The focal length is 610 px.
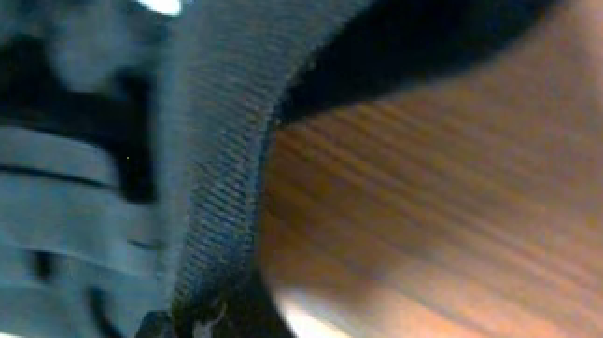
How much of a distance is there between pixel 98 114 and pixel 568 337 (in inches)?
7.86

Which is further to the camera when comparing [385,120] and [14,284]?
[14,284]

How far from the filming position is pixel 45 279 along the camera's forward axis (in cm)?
26.6

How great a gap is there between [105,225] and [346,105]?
108 mm

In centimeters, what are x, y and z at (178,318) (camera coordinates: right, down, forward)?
(-1.8, 2.2, 8.7)

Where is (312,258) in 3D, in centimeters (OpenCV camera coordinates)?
(0.3, 3.7, 26.0)

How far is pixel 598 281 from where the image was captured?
0.815ft

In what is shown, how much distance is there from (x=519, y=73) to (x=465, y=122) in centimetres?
2.5

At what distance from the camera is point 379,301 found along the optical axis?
0.259 metres

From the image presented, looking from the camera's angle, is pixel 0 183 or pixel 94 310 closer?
pixel 0 183

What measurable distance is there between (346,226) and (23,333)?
162 mm

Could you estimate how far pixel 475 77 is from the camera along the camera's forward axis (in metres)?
0.242

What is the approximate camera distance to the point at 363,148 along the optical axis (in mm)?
250

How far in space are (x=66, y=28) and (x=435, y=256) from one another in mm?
176

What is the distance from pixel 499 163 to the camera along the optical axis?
0.246 m

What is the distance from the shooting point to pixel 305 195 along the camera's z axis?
10.07 inches

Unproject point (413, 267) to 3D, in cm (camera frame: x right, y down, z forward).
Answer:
(4.3, 3.9, 25.6)

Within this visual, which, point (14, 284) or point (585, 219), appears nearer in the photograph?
point (585, 219)

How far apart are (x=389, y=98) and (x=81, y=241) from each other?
138 mm

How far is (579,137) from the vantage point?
9.49 inches

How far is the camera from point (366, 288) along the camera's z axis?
25.9cm
